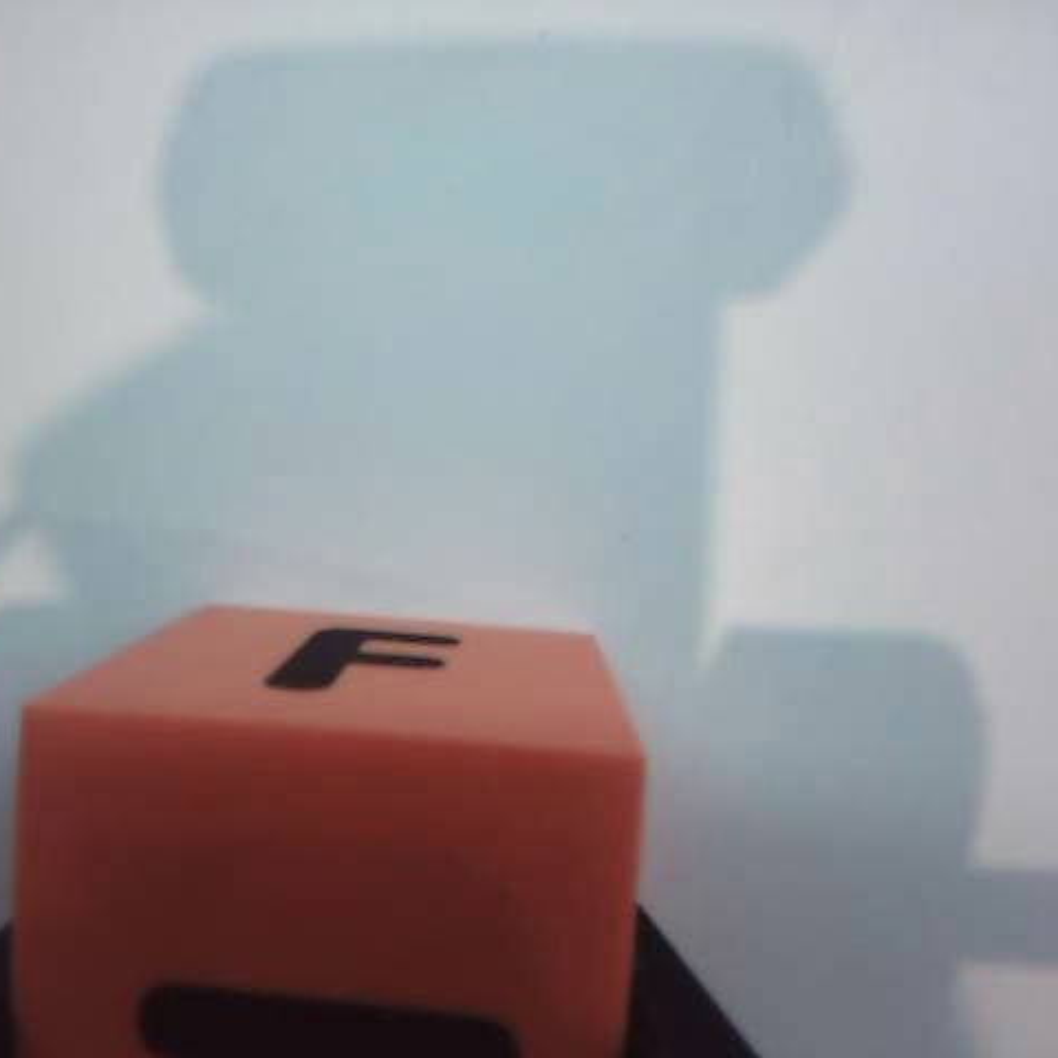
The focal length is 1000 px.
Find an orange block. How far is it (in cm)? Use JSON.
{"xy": [375, 814], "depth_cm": 7.9}
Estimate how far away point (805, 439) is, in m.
0.126
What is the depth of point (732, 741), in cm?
13.0
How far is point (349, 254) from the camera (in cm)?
12.8
